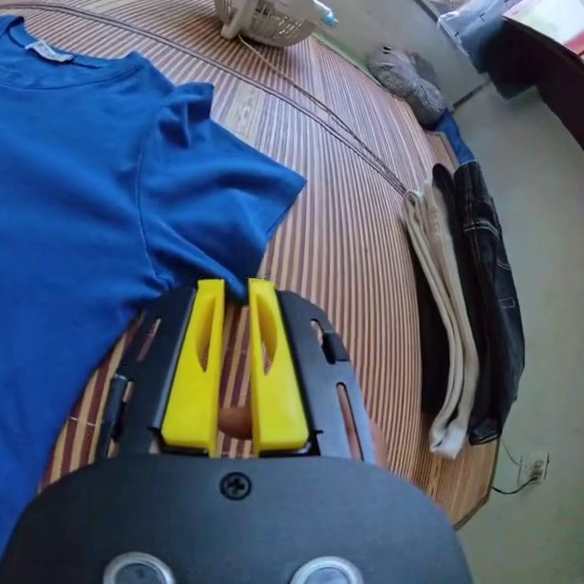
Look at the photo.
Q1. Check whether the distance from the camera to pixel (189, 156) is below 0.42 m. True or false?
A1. True.

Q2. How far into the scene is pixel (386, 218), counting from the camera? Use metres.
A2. 0.579 m.

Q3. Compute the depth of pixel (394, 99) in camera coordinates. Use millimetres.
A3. 1232 mm.

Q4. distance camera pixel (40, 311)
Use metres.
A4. 0.159 m.

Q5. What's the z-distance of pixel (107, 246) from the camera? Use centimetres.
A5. 20.7 cm.

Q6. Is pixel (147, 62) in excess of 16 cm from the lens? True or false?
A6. True.

